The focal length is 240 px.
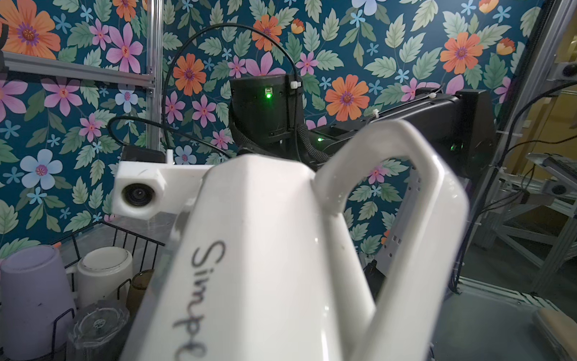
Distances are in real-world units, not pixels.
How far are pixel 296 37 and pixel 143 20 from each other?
0.470 m

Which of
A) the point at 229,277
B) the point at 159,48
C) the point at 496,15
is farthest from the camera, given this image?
the point at 159,48

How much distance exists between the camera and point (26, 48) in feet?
1.388

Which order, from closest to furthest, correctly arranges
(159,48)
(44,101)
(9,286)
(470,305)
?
(9,286), (44,101), (470,305), (159,48)

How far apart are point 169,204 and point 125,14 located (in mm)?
733

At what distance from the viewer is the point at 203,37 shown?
73.1 cm

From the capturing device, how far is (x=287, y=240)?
70 mm

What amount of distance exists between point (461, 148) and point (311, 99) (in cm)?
45.7

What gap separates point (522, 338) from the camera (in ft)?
2.035

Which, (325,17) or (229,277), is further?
(325,17)

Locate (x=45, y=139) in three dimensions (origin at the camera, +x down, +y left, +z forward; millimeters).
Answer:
(-87, 556, 493)

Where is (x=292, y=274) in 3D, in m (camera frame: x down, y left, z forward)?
(0.023, -0.001, 0.063)

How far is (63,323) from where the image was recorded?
12.60 inches

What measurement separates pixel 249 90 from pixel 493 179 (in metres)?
0.726

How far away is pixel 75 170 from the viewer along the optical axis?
22.63 inches

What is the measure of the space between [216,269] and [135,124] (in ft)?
2.849

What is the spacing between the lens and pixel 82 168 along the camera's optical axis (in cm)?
59.0

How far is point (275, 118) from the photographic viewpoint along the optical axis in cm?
24.0

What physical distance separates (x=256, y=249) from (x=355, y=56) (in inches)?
28.99

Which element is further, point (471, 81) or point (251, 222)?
point (471, 81)

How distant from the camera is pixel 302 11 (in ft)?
2.235

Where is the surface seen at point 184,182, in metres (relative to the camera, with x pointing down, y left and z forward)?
(0.002, 0.081, 0.179)
